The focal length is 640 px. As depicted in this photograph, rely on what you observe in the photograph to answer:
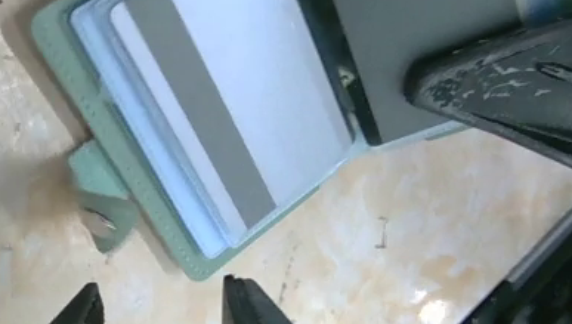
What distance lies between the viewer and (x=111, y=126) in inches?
7.40

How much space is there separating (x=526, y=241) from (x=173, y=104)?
0.281 metres

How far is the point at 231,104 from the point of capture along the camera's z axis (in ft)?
0.674

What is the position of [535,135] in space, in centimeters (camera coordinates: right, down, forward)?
(7.6, -0.8, 21.7)

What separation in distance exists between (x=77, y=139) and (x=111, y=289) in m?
0.051

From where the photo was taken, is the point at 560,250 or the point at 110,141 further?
the point at 560,250

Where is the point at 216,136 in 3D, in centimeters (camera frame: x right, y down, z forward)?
(-2.3, -0.8, 20.6)

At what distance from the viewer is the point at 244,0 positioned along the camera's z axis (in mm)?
198

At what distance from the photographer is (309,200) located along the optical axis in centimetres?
26.7

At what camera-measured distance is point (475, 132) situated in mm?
350

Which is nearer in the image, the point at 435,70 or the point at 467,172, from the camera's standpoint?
the point at 435,70

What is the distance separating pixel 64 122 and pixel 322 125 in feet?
0.287

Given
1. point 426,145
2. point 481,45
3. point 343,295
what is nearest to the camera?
point 481,45

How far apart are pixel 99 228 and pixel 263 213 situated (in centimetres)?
5.7

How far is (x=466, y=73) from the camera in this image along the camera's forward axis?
0.683 feet

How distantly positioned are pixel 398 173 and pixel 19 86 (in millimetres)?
185

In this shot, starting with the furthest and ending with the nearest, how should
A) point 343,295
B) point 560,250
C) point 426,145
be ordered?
point 560,250, point 426,145, point 343,295

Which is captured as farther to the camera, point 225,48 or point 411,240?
point 411,240

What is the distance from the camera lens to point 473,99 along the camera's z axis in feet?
0.699

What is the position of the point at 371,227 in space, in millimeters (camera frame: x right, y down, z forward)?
(37, 30, 299)

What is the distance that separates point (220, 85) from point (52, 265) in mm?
77

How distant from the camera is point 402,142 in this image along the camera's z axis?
231mm

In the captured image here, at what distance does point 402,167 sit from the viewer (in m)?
0.309
